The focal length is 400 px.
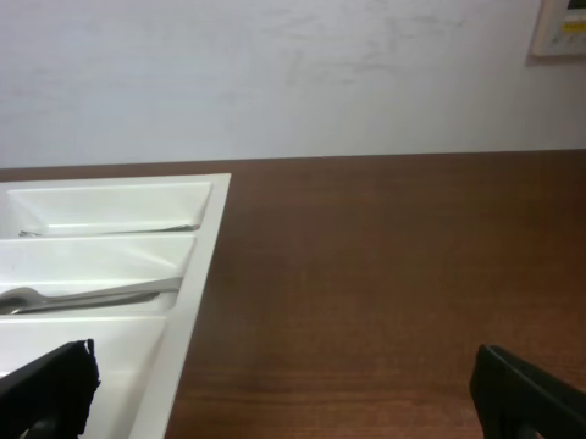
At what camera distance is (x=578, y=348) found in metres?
0.308

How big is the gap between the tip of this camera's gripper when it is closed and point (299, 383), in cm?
21.4

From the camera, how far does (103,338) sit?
289 millimetres

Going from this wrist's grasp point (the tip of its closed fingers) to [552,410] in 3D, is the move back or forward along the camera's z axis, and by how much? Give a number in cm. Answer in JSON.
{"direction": "back", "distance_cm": 2.6}

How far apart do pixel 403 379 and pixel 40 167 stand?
2.065 ft

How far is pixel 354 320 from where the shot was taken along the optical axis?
340mm

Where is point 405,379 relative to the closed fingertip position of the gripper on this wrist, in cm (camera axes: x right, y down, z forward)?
(8.5, 8.2, 19.6)

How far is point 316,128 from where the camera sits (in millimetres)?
599

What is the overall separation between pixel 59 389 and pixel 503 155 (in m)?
0.657

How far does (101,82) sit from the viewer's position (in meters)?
0.558

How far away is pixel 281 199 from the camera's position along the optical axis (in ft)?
1.722

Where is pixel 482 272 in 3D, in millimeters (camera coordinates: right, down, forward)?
(182, 51, 385)

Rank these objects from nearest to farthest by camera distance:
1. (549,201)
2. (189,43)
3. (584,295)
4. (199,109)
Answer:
(584,295) → (549,201) → (189,43) → (199,109)

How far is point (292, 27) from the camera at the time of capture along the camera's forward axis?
524 millimetres

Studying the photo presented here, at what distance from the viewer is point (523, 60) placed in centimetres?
54.8

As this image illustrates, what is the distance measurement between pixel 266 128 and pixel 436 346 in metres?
0.400

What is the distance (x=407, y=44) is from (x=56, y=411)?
571 mm

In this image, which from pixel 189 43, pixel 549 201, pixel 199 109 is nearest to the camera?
pixel 549 201

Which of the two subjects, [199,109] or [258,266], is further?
[199,109]

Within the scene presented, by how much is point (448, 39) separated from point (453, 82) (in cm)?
5.9

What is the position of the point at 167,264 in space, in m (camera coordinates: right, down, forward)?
(-0.122, 0.043, 0.383)

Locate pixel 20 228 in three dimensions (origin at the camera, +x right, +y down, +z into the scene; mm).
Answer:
(-323, 11, 454)

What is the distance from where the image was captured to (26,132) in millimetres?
594

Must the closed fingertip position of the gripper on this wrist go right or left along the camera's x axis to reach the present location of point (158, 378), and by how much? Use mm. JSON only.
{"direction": "left", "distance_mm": 81}

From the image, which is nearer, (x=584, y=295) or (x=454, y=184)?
(x=584, y=295)

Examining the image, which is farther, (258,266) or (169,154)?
(169,154)

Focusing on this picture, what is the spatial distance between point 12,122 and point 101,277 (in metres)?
0.373
